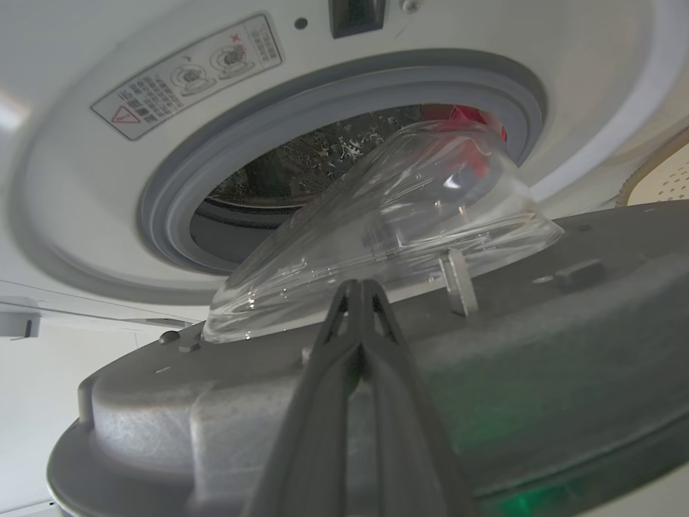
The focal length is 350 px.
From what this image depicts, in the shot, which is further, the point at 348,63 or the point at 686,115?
the point at 686,115

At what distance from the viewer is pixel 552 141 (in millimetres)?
289

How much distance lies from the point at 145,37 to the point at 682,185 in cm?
46.7

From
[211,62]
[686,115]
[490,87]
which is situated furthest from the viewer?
[686,115]

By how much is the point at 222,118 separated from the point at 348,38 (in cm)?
7.0

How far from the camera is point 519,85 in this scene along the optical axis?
0.213 m

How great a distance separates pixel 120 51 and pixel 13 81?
39mm

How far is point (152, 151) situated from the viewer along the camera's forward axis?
0.600ft

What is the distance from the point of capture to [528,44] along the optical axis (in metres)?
0.185

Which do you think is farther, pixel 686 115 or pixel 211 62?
pixel 686 115

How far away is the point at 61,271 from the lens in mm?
264

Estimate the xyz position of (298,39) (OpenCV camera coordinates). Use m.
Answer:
(-0.019, -0.091, 0.152)

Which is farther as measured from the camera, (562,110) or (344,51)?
(562,110)

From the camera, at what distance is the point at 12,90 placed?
12.8 cm

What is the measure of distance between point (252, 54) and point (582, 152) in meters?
0.300

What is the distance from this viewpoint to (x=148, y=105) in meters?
0.158

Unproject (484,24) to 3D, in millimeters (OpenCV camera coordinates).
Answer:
(65, -108, 168)

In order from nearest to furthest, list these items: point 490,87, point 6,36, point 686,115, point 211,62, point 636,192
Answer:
point 6,36
point 211,62
point 490,87
point 686,115
point 636,192

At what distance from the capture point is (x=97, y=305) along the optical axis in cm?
34.2

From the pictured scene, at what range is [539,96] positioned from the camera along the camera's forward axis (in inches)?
9.01

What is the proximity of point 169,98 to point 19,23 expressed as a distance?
56 mm

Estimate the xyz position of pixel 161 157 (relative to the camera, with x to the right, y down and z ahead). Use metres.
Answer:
(-0.096, -0.053, 0.188)

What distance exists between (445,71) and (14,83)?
183mm
